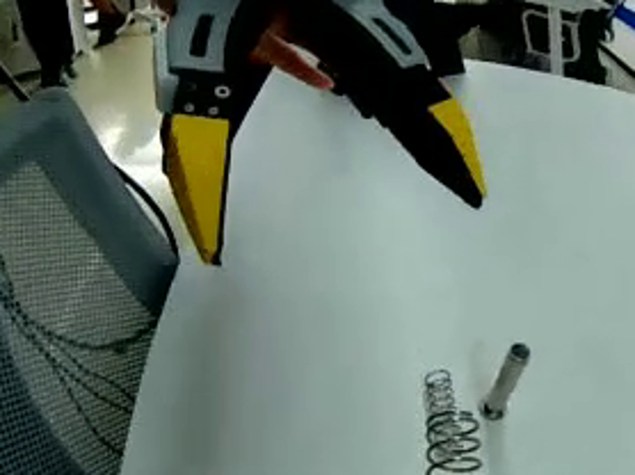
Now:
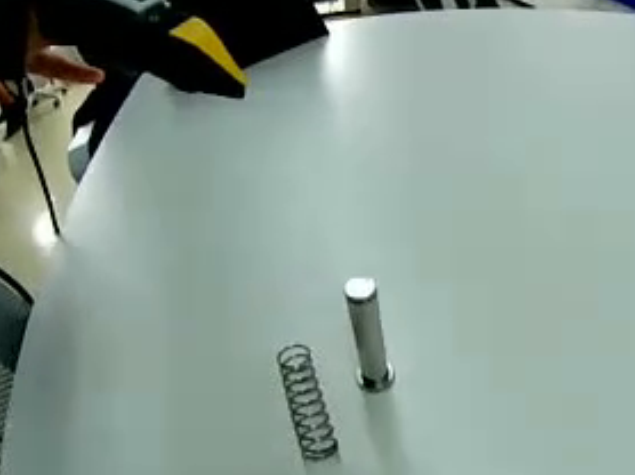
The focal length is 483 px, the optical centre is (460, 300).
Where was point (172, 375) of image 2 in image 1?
[328, 366]
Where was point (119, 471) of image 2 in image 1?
[273, 433]
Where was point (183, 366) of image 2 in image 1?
[339, 361]
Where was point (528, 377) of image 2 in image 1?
[597, 437]
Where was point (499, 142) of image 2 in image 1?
[602, 238]
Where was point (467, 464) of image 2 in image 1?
out of view
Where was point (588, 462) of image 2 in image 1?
out of view
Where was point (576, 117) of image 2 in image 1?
out of view
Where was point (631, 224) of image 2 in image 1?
out of view
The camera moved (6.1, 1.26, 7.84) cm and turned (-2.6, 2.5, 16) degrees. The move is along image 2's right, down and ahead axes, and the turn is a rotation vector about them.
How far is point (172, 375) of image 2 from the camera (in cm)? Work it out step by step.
Same point in image 1: (328, 366)
Lens distortion: too large to triangulate
Depth by eye ~ 20.5 cm
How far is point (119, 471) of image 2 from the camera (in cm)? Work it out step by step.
Same point in image 1: (273, 433)
Lens distortion: too large to triangulate
Depth by eye ~ 16.7 cm
